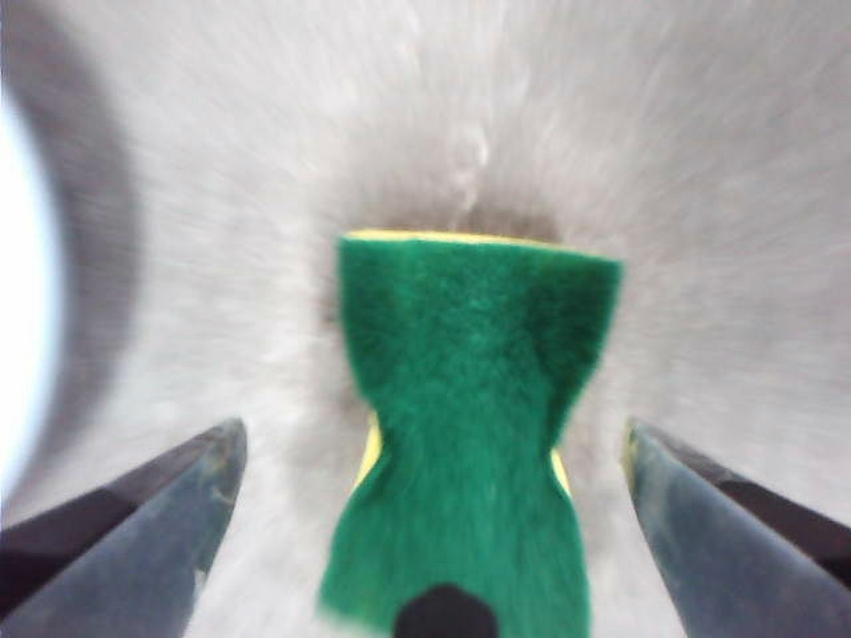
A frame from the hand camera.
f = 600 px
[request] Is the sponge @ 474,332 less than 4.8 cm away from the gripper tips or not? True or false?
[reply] true
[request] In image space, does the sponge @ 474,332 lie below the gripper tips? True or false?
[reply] false
